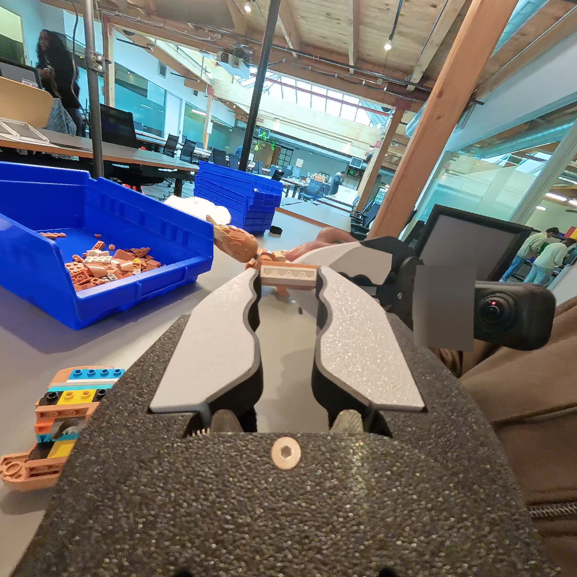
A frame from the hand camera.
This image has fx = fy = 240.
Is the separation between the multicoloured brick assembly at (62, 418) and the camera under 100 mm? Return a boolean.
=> false
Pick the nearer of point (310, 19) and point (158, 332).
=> point (158, 332)
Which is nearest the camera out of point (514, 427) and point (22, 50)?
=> point (514, 427)
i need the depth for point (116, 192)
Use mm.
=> 424 mm
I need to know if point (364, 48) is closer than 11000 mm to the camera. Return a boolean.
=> true
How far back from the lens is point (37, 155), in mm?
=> 1485 mm
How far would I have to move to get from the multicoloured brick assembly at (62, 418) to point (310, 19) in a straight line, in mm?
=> 6148 mm
